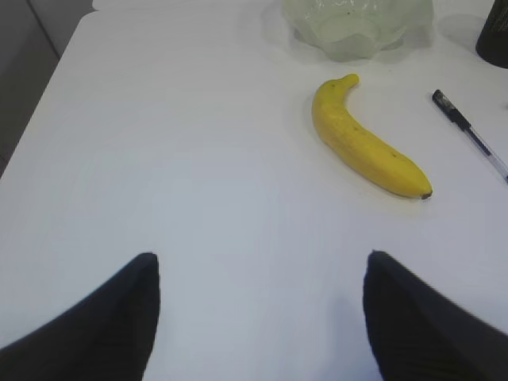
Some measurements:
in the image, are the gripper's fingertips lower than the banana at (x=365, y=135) yes
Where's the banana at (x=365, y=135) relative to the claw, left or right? right
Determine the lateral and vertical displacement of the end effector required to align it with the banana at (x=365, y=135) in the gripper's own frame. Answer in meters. right: 0.114; down: 0.032
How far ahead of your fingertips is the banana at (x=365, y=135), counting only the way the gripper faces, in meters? 0.306
